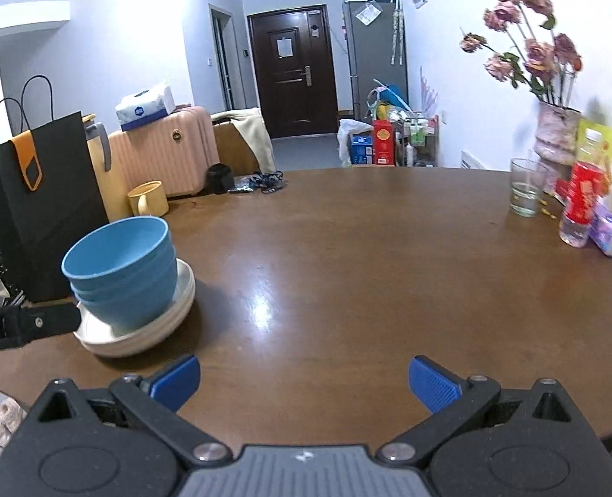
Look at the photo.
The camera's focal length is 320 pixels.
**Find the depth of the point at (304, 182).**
About 81 cm

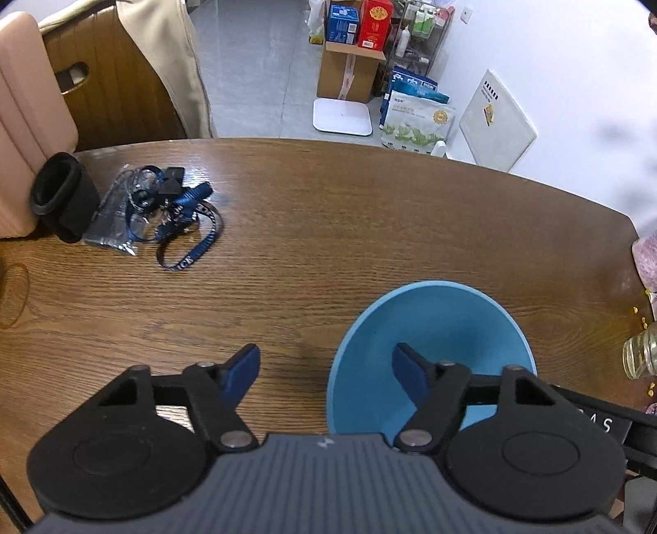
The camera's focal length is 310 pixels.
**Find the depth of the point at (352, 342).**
About 17 cm

